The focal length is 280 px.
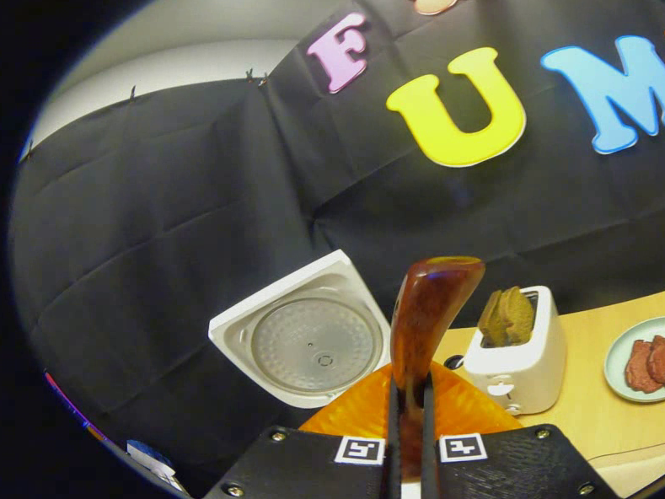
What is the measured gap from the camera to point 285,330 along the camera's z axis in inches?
14.27

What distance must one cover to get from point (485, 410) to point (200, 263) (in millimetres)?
1028

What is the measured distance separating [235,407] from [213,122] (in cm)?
127.9

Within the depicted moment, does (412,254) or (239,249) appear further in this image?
(239,249)

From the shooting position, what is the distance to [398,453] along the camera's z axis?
0.204 feet

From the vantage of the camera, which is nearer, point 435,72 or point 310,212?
point 435,72

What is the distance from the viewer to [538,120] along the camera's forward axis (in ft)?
1.342

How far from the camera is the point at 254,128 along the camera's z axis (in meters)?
1.098

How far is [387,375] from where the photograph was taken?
0.389 ft

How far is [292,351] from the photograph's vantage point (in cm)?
37.0

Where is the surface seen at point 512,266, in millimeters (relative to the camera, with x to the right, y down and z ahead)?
(467, 54, 602)

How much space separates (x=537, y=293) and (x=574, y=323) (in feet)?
0.644

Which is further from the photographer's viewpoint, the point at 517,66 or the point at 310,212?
the point at 310,212

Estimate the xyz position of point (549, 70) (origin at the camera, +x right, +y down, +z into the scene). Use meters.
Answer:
(0.435, -0.471, 0.324)

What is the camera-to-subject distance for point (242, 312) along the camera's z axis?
33.9 centimetres

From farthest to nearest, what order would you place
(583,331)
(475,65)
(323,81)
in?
(323,81), (475,65), (583,331)

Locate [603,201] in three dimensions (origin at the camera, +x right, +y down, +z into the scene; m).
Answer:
(0.580, -0.128, 0.364)

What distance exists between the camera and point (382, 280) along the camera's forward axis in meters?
0.947

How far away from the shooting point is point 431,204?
0.701m

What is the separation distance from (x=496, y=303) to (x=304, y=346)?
32.0cm

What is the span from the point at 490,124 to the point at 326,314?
1.924ft

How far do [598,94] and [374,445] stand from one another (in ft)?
2.368

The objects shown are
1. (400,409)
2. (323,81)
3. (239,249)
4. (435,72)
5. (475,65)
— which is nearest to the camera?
(400,409)
